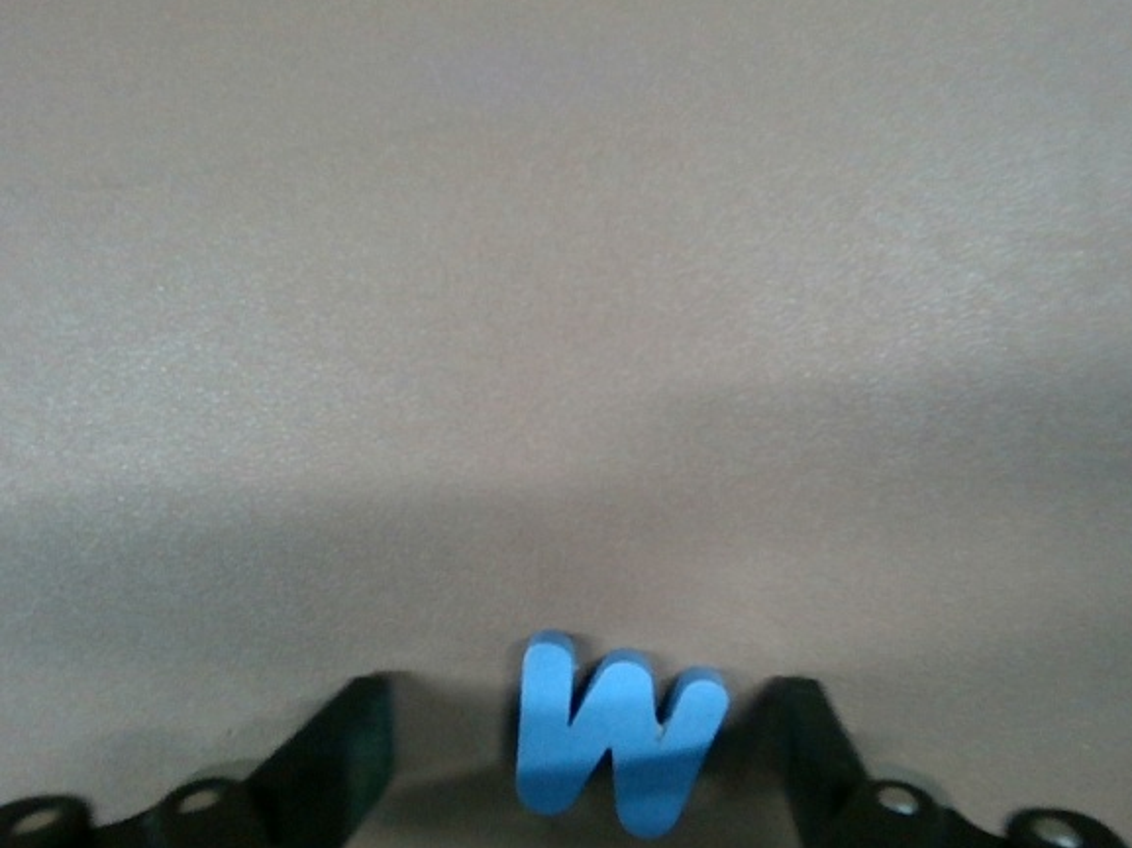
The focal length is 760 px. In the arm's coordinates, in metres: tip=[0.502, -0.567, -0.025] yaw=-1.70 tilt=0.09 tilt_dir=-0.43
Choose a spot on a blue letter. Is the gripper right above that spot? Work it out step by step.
Blue letter: at (656, 758)
Going straight down, the gripper lands at: (586, 721)
Error right in the image ≈ 0.014 m
Error up in the image ≈ 0.002 m
Image right, in the arm's axes = (cos(yaw), sin(yaw)) = (cos(-1.70), sin(-1.70)) = (-0.129, -0.992)
Image up, in the arm's axes = (-sin(yaw), cos(yaw)) = (0.992, -0.129)
Move = error right * image right + error up * image up = 0.014 * (-0.129, -0.992) + 0.002 * (0.992, -0.129) = (0.000, -0.014) m
New position = tip + move = (0.502, -0.567) + (0.000, -0.014) = (0.502, -0.581) m
Distance to move = sqrt(0.000^2 + (-0.014)^2) = 0.014 m
Lined up (within 0.02 m)? 0.014 < 0.02, so yes
